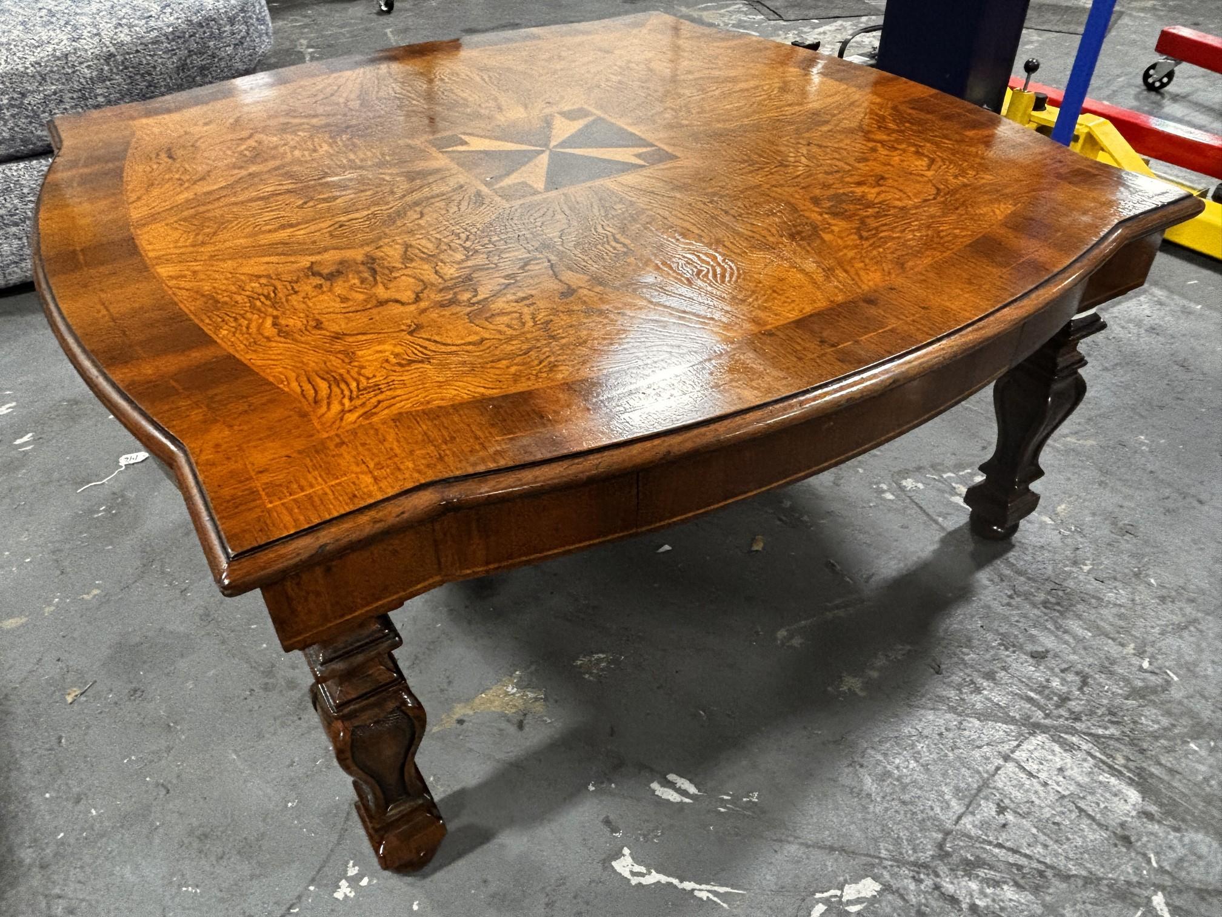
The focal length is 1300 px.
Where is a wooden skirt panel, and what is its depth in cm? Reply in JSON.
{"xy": [630, 498], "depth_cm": 129.6}
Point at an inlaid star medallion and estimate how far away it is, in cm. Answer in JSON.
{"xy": [550, 153], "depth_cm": 181.6}
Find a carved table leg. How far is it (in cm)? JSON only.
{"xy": [377, 740], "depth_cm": 139.6}
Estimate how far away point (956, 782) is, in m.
1.651
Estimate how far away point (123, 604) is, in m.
1.928
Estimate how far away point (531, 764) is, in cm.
168.8
